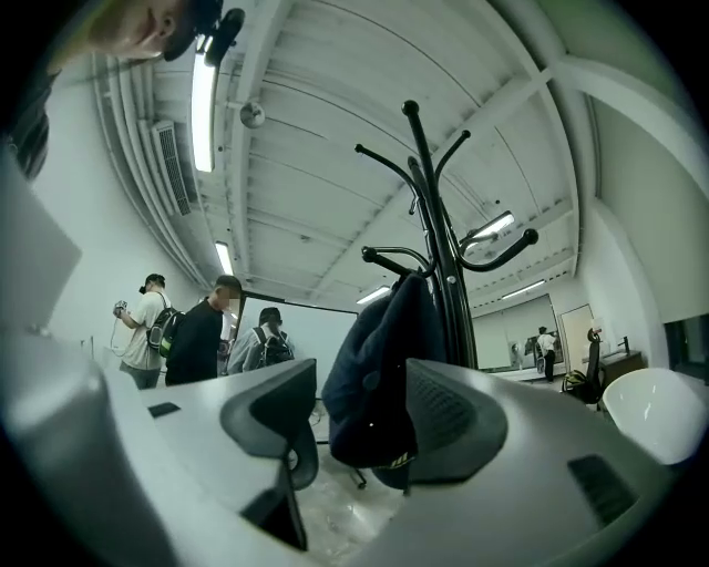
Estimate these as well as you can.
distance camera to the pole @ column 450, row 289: 22.6 cm.
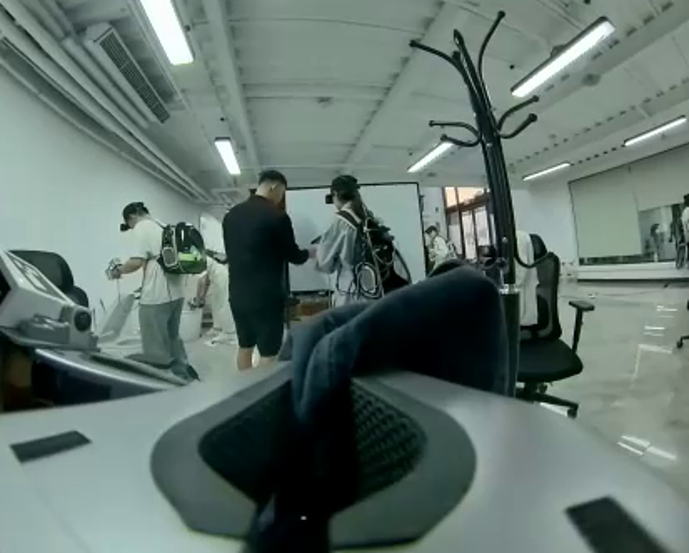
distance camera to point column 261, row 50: 156.5 cm.
